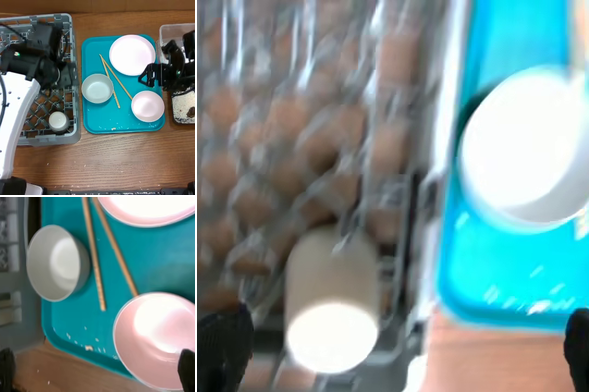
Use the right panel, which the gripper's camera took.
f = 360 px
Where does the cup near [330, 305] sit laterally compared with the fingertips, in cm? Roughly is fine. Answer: The side offset from the fingertips to the cup near [330, 305] works out to 5cm to the left.
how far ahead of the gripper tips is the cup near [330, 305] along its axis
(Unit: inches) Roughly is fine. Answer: Moving straight along its axis, the tool tip reaches the level of the cup near [330, 305] after 4in.
